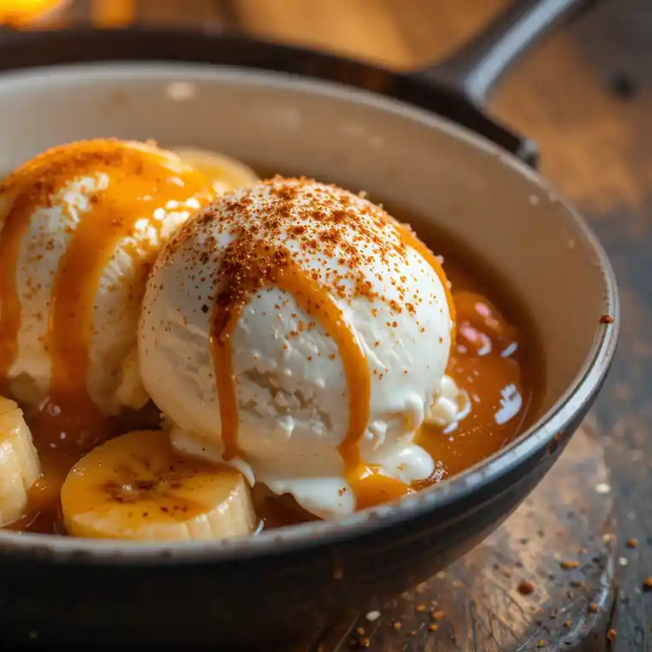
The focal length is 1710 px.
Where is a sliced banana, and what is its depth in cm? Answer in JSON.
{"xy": [153, 495], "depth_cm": 29.1}
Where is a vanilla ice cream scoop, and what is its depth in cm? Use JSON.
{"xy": [300, 343], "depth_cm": 29.0}
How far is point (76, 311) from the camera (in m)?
0.31
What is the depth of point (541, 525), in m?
0.32
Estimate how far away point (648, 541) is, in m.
0.34
